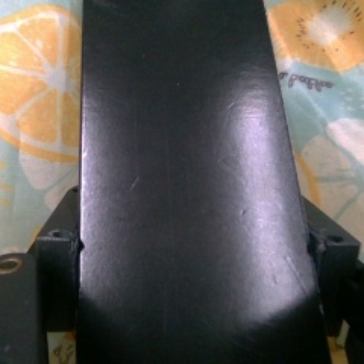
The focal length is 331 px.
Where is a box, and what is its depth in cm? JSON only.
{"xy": [184, 152], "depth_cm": 8.1}
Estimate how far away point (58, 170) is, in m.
0.131
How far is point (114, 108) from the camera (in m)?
0.085
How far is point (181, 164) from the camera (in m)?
0.080
